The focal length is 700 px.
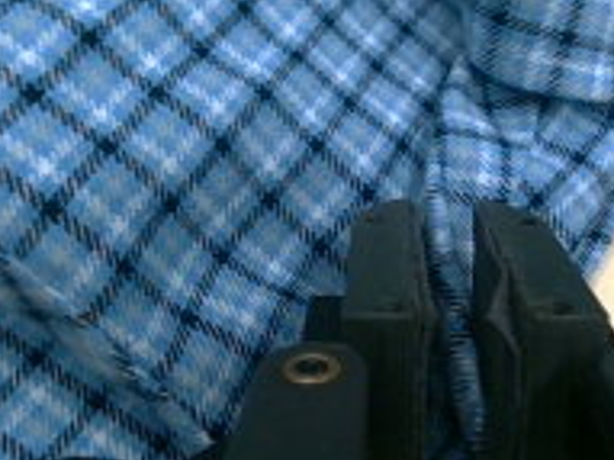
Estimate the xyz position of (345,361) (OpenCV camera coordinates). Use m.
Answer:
(0.004, 0.013, 0.070)

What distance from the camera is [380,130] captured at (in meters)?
0.14

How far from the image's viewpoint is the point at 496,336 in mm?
81

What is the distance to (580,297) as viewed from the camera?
7.6 centimetres

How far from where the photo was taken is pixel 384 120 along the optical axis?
0.14m

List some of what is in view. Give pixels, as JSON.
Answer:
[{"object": "cloth", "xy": [104, 85]}]

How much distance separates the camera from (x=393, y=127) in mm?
137

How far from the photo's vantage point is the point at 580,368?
0.234ft

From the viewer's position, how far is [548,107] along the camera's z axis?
0.463 ft

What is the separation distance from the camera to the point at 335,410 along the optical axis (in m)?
0.06
